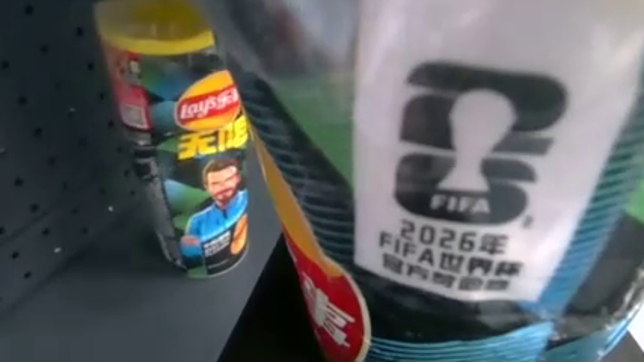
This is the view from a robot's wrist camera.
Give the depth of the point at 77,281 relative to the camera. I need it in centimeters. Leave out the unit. 37.3
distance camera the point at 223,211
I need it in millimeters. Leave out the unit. 330
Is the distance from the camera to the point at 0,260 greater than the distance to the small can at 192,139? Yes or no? yes
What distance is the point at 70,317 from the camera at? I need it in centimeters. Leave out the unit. 35.3
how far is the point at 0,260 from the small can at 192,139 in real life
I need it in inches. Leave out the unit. 6.1
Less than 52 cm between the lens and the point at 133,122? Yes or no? yes
